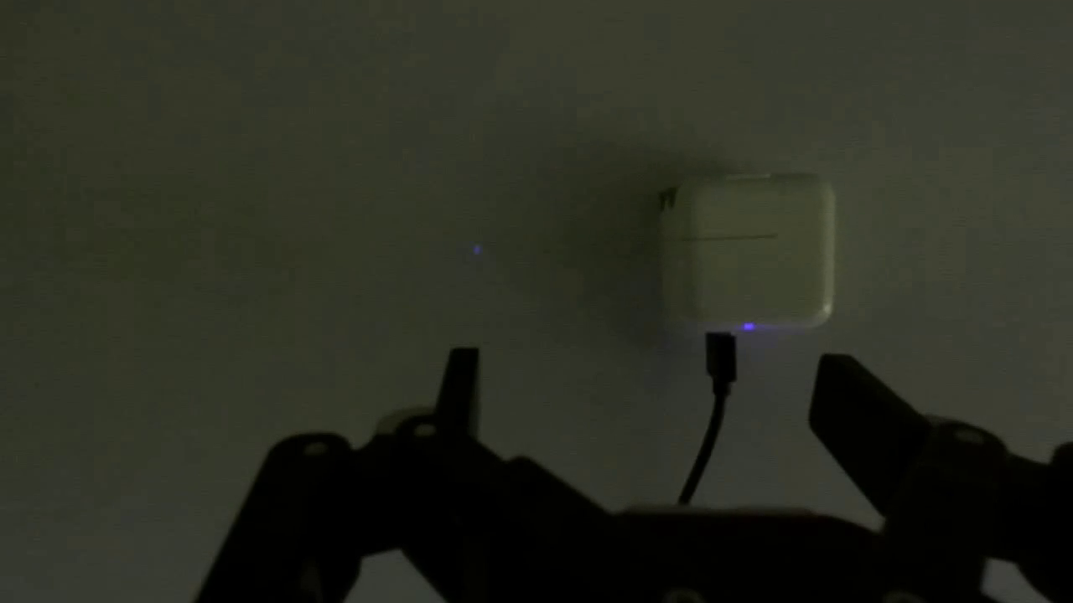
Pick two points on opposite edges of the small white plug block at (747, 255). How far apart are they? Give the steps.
Actual size ≈ 4.4 cm
Edges: (746, 174), (749, 328)
Apparent size = √((749 − 746)² + (328 − 174)²) = 154 px
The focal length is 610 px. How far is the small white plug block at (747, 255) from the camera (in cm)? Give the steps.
Distance from the camera = focal length × actual size / apparent size = 610 × 4.4 / 154 = 17.4 cm
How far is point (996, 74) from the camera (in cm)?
21.3
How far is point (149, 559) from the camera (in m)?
0.216
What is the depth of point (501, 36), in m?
0.207
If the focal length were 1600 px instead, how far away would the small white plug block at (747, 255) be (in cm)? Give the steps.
Distance from the camera = focal length × actual size / apparent size = 1600 × 4.4 / 154 = 45.7 cm
